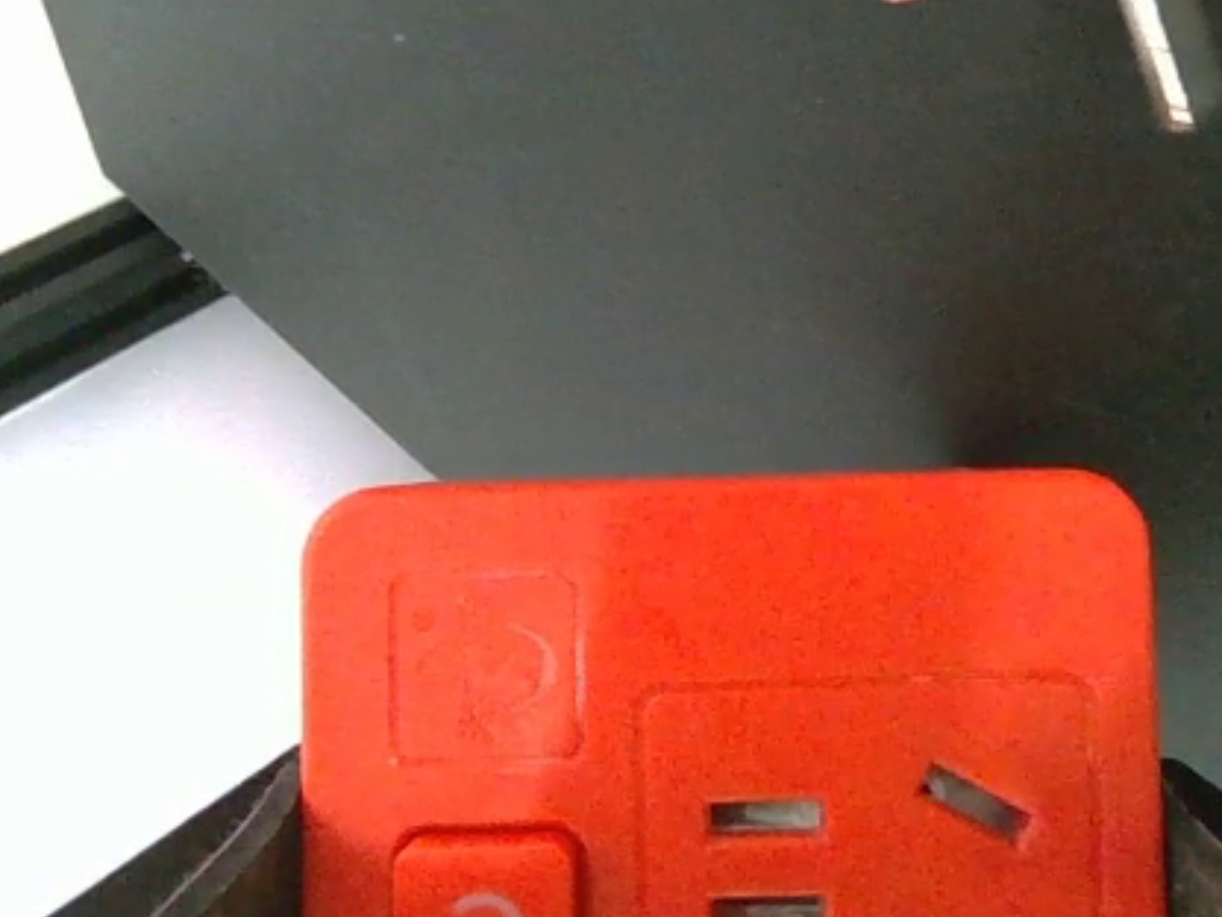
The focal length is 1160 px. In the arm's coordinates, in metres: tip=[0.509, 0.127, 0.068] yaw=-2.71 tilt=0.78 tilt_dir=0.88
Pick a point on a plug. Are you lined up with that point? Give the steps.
Plug: pixel (724, 792)
Where the gripper would land if lowered straight down: (1079, 465)
Offset right in the image ~ 0.007 m, ignoring height (the point only appears left of the landing spot because of the viewpoint)
Offset up in the image ~ 0.024 m, ignoring height (the point only appears below the landing spot because of the viewpoint)
Image right, in the arm's axes = (cos(yaw), sin(yaw)) = (cos(-2.71), sin(-2.71)) = (-0.908, -0.418)
Image up, in the arm's axes = (-sin(yaw), cos(yaw)) = (0.418, -0.908)
Move = offset right * image right + offset up * image up = 0.007 * (-0.908, -0.418) + 0.024 * (0.418, -0.908) = (0.004, -0.025) m
Goal = tip + move = (0.509, 0.127) + (0.004, -0.025) = (0.513, 0.102) m
Distance to move = sqrt(0.004**2 + (-0.025)**2) = 0.025 m
Lined up (within 0.02 m)? 0.025 >= 0.02, so no
